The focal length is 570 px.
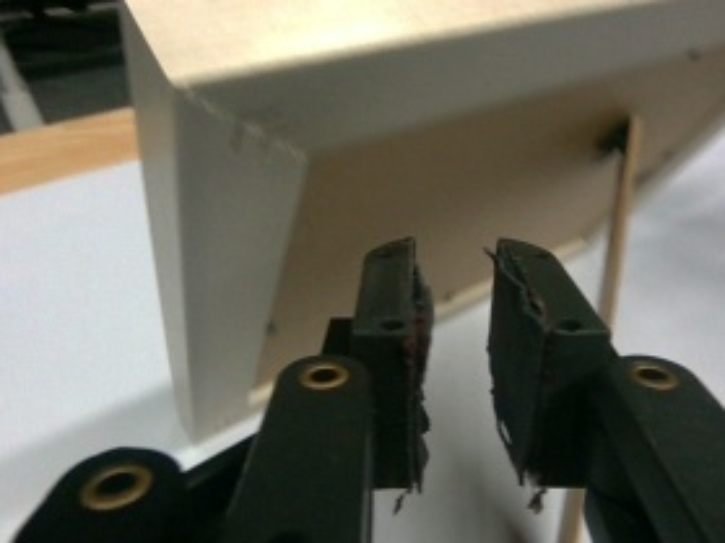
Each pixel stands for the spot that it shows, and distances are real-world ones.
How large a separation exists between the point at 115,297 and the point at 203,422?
0.110m

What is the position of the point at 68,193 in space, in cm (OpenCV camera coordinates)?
(-17.4, -4.6, 34.7)

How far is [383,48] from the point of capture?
8.6cm

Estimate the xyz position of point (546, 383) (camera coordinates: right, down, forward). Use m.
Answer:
(0.025, 0.015, 0.076)

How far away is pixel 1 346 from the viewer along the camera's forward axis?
0.267 meters

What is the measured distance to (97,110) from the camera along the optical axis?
1563 millimetres

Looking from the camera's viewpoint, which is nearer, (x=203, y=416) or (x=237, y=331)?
(x=237, y=331)

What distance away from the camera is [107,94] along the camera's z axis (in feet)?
5.325

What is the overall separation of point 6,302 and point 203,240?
0.753 feet

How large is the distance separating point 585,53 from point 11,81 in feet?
5.718

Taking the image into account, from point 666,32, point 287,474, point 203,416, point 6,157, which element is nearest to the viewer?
point 287,474

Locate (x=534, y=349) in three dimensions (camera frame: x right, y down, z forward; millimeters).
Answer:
(24, 11, 78)

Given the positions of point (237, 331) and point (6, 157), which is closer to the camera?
point (237, 331)

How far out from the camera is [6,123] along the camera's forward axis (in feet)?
4.877

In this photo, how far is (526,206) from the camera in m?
0.210

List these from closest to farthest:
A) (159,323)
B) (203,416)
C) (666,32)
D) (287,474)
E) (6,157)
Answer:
1. (287,474)
2. (666,32)
3. (203,416)
4. (159,323)
5. (6,157)

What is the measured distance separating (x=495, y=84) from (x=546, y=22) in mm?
16

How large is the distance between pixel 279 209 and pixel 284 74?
36mm

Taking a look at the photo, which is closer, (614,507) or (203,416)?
(614,507)

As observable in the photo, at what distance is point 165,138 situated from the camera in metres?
0.084

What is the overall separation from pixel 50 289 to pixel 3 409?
0.068 meters

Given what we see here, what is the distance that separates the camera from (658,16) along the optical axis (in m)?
0.121

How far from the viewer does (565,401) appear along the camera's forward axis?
0.077 metres
